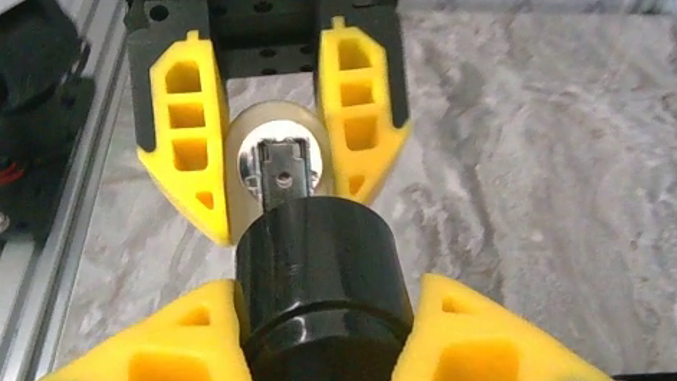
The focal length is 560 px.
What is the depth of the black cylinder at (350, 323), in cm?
7.9
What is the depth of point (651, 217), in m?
0.489
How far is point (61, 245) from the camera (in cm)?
43.0
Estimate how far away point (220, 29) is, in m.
0.205
